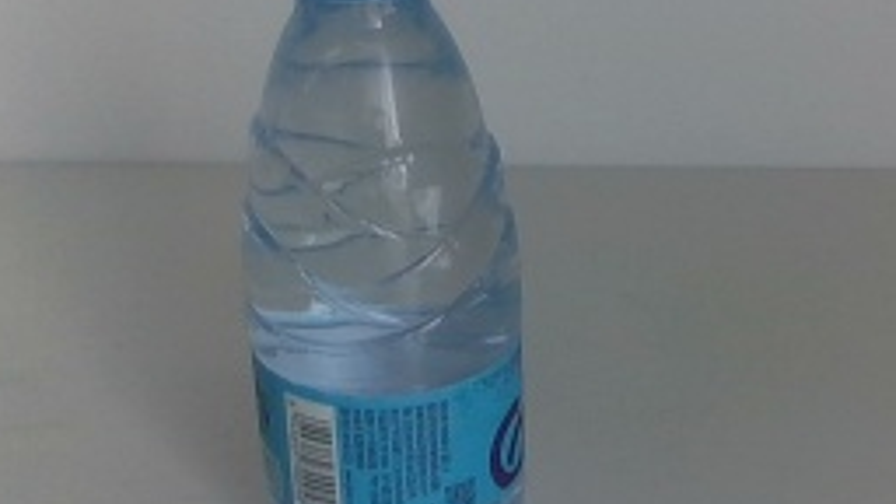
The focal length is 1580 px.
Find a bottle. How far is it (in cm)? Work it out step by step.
Position in the image: (376, 215)
Edges: (242, 252), (515, 235)
Size in the image = √((515 - 242)² + (252 - 235)²) = 274 px
Actual size ≈ 6.3 cm
Depth = focal length × actual size / size in the image = 1580 × 6.3 / 274 = 36.3 cm
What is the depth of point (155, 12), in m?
0.62
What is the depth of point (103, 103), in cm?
64.1
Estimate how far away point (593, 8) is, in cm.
63.6
